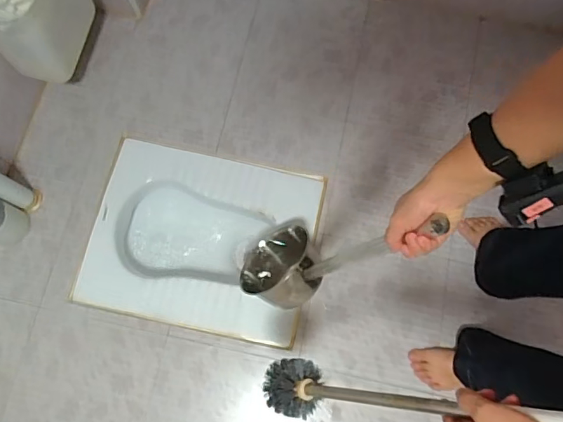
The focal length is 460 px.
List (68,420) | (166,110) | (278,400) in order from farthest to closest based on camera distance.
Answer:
(166,110) > (68,420) > (278,400)

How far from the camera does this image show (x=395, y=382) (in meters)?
1.01

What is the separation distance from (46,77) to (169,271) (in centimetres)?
55.6

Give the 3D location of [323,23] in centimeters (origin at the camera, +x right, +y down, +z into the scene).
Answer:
(13.1, -58.0, 143.2)

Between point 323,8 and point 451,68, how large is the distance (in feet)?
1.39

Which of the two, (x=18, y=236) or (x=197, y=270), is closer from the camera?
(x=18, y=236)

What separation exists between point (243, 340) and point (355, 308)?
26.5cm

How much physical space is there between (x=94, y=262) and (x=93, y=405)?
0.31m

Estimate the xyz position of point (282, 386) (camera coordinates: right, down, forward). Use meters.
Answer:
(0.001, 0.243, 0.642)

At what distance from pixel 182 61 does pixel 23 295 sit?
70.6 cm

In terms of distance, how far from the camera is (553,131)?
382 mm

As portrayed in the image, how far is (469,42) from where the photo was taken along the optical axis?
1.33 meters

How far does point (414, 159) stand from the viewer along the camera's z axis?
3.864 ft

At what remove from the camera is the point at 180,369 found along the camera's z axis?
40.02 inches

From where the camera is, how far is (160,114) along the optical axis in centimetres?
120.6

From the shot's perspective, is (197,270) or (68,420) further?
(197,270)

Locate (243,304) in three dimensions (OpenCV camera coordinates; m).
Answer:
(-0.089, 0.216, 1.073)

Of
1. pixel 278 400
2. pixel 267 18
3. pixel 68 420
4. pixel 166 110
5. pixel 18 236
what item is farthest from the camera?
pixel 267 18

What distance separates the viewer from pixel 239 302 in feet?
3.52

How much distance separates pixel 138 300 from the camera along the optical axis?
1.05m

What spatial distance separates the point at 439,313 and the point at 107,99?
1.00m

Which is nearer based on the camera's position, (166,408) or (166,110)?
(166,408)

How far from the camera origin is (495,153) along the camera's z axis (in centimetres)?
42.8
